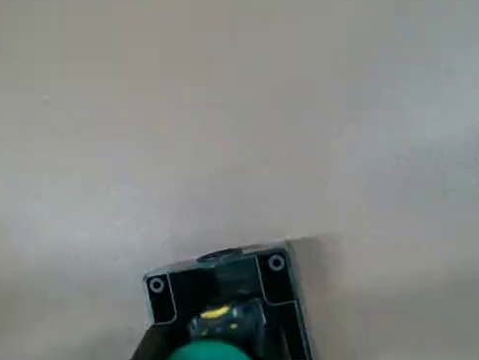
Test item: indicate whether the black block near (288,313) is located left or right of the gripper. right
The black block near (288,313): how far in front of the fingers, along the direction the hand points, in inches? 0.5in
